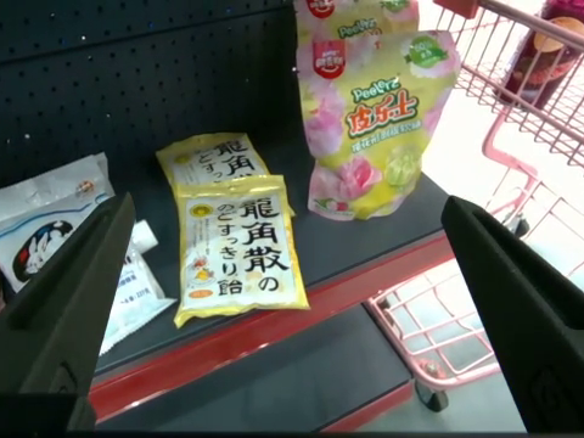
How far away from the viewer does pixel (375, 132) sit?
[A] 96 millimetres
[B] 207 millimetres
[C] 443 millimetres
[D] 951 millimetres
[C] 443 millimetres
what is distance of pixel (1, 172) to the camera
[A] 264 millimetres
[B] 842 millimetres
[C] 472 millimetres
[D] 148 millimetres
[C] 472 millimetres
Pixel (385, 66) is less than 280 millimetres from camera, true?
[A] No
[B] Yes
[A] No
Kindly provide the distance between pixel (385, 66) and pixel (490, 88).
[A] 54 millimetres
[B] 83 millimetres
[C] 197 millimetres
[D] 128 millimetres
[C] 197 millimetres
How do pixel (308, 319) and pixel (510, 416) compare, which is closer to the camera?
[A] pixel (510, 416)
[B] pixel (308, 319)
[B] pixel (308, 319)
